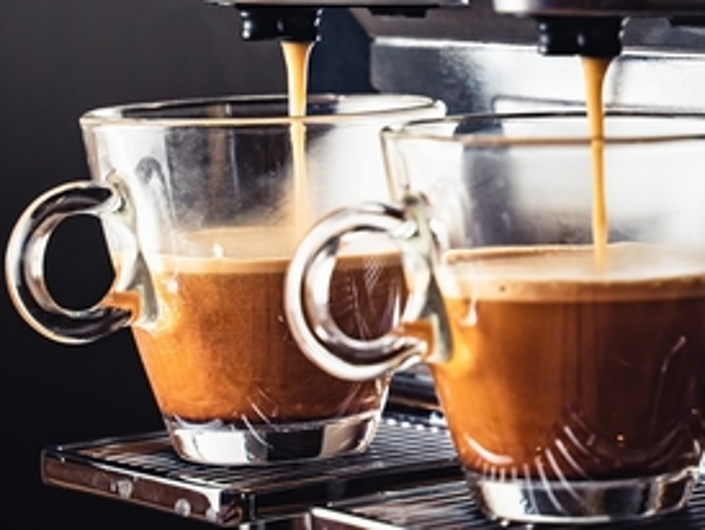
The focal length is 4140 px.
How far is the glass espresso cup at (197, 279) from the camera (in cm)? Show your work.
Edge pixels: (4, 279), (403, 279)
True size ≈ 9.1 cm
Size in the image = 403 − 4 = 399 px
Depth = focal length × true size ÷ size in the image = 4140 × 9.1 ÷ 399 = 94.4 cm
